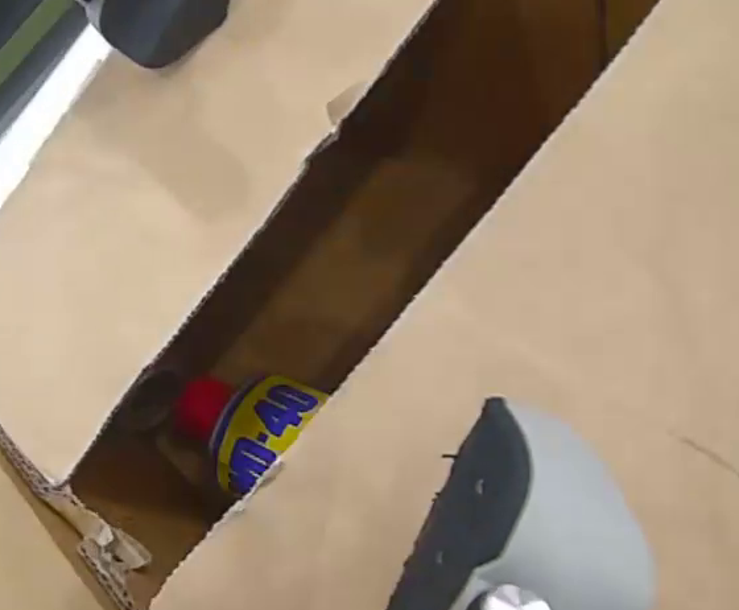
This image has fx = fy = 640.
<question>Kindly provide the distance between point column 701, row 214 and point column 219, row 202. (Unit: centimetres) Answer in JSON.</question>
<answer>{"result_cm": 13.0}</answer>
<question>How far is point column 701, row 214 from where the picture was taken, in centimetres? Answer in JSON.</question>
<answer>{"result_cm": 15.2}</answer>
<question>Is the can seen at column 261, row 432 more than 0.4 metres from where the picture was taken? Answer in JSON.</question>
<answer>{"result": false}</answer>
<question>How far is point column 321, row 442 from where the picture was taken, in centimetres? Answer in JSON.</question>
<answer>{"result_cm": 15.2}</answer>
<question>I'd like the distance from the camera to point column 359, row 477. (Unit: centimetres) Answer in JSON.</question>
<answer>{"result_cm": 14.7}</answer>
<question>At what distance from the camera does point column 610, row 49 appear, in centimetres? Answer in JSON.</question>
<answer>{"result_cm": 23.4}</answer>
